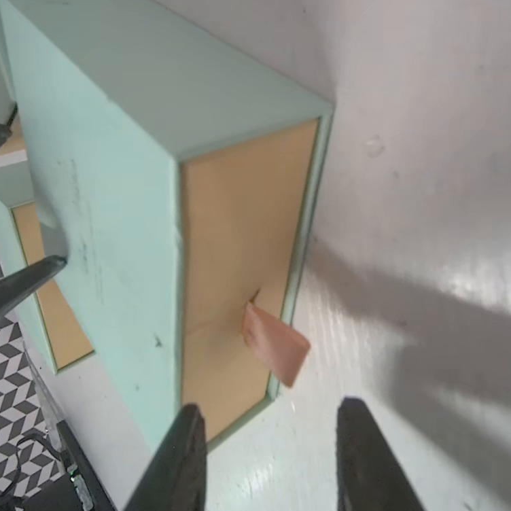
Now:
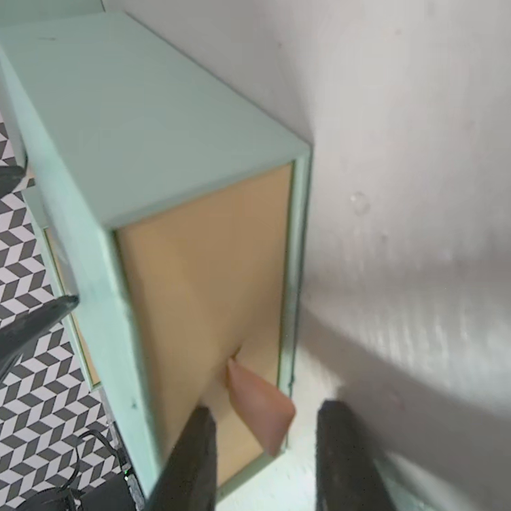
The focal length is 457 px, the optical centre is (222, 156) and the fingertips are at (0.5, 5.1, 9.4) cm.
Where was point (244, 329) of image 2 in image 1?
[262, 275]
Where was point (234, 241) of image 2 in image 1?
[260, 184]
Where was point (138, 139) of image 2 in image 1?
[174, 96]
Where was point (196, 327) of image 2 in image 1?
[225, 267]
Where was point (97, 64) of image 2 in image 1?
[116, 34]
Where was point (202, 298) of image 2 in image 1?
[234, 239]
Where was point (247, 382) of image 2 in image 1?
[263, 323]
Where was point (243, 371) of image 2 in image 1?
[261, 313]
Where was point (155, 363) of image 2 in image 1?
[191, 294]
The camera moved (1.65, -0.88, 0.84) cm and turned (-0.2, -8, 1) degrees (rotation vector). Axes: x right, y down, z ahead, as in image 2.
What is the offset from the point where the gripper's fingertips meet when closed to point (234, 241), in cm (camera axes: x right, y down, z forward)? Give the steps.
In image 1: (260, 184)
Lens distortion: small
With the camera's turn undone = (260, 184) rotated by (0.2, 8, -1) degrees = (326, 182)
Parallax in x = 326 - 234 = 92 px
Pixels from centre = 326 - 222 = 104 px
Depth = (focal length × move right - pixels from centre × move ahead) / parallax = (457 × 1.65 - 104 × 0.84) / 92 = (754.05 - 87.36) / 92 = 666.69 / 92 = 7.2 cm
Right of the camera = (x - centre x) × depth / focal length = (234 - 222) × 7.2 / 457 = 0.2 cm
Down from the camera = (y - centre y) × depth / focal length = (241 - 156) × 7.2 / 457 = 1.3 cm
Offset = (right, down, depth) - fingertips = (0.2, 1.3, 7.2) - (0.5, 5.1, 9.4) = (-0.3, -3.8, -2.2) cm
Between the fingers? no
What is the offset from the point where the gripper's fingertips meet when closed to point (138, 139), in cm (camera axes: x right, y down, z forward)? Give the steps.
In image 1: (174, 96)
Lens distortion: small
With the camera's turn undone = (174, 96) rotated by (0.2, 8, -1) degrees = (237, 95)
Parallax in x = 237 - 138 = 99 px
Pixels from centre = 237 - 222 = 15 px
Depth = (focal length × move right - pixels from centre × move ahead) / parallax = (457 × 1.65 - 15 × 0.84) / 99 = (754.05 - 12.6) / 99 = 741.45 / 99 = 7.5 cm
Right of the camera = (x - centre x) × depth / focal length = (138 - 222) × 7.5 / 457 = -1.4 cm
Down from the camera = (y - centre y) × depth / focal length = (139 - 156) × 7.5 / 457 = -0.3 cm
Offset = (right, down, depth) - fingertips = (-1.4, -0.3, 7.5) - (0.5, 5.1, 9.4) = (-1.9, -5.4, -1.9) cm
Between the fingers? no
